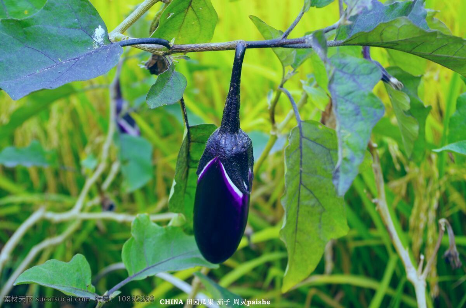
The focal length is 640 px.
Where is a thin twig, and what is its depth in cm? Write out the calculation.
Pixel: (231, 45)
Edge pixels: (128, 45), (341, 41)
Span in the image = sqrt((341 - 128)**2 + (45 - 41)**2) = 213 px
Physical span ~ 15.5 cm
Distance = focal length * physical span / span in the image = 640 * 15.5 / 213 = 46.6 cm
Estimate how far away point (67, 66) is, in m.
0.450
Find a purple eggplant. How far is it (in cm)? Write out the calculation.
Pixel: (225, 179)
Edge pixels: (216, 263), (242, 41)
Span in the image = sqrt((242 - 216)**2 + (263 - 41)**2) = 224 px
Physical span ~ 17.5 cm
Distance = focal length * physical span / span in the image = 640 * 17.5 / 224 = 50.0 cm
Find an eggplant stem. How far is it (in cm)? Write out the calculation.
Pixel: (233, 93)
Edge pixels: (229, 132), (241, 40)
Span in the image = sqrt((241 - 229)**2 + (132 - 40)**2) = 93 px
Physical span ~ 7.1 cm
Distance = focal length * physical span / span in the image = 640 * 7.1 / 93 = 48.9 cm
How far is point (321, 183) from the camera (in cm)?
54.7
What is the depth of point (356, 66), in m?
0.425
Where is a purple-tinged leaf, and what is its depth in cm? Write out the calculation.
Pixel: (309, 199)
Edge pixels: (303, 279), (315, 122)
Span in the image = sqrt((315 - 303)**2 + (279 - 122)**2) = 157 px
Physical span ~ 13.6 cm
Distance = focal length * physical span / span in the image = 640 * 13.6 / 157 = 55.4 cm
